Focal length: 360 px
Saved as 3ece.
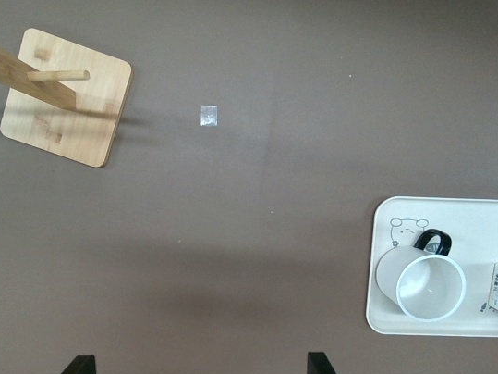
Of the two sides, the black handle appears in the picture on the right.
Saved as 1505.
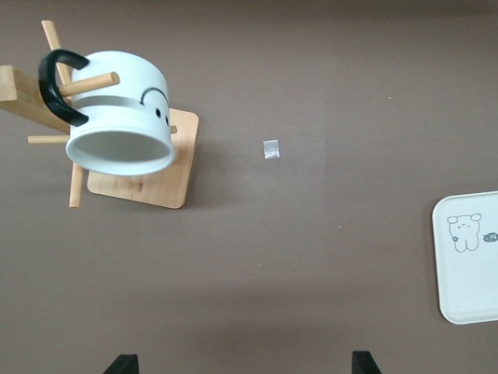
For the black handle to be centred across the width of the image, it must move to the right.
